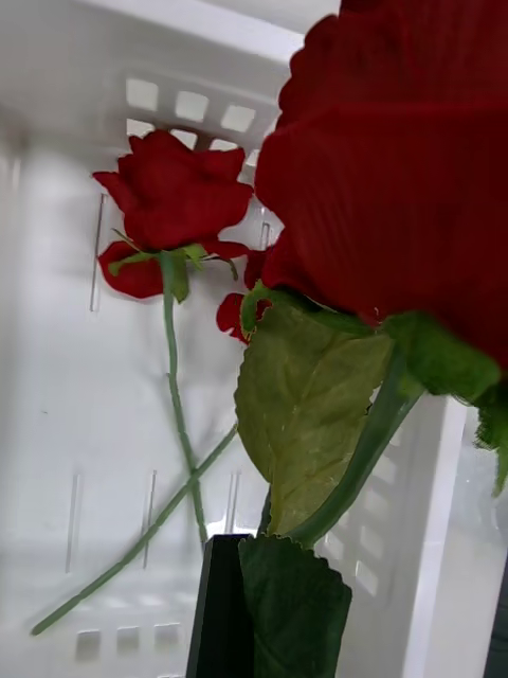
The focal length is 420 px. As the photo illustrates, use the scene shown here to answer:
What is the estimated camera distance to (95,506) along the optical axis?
0.275 metres

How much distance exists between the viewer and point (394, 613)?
0.245 meters

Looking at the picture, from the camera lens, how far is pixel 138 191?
8.31 inches

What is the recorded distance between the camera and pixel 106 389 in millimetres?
269

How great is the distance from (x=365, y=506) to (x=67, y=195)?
27.7cm

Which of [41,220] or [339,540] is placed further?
[339,540]

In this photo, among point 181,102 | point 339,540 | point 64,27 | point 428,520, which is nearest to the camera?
point 64,27

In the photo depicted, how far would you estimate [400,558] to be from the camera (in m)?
0.245

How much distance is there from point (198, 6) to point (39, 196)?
0.144m

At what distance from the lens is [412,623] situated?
0.232 meters

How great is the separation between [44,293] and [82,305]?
22 millimetres

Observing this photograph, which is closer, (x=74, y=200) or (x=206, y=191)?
(x=206, y=191)

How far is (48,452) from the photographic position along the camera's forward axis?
26.4 cm

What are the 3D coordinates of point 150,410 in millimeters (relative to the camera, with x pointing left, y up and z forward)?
(65, -47, 278)

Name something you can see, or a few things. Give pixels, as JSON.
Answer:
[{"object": "red flower", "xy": [402, 159]}]

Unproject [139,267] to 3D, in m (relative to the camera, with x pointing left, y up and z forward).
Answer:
(0.067, 0.045, 0.255)

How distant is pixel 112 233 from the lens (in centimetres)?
26.0

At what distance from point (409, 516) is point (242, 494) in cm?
11.5
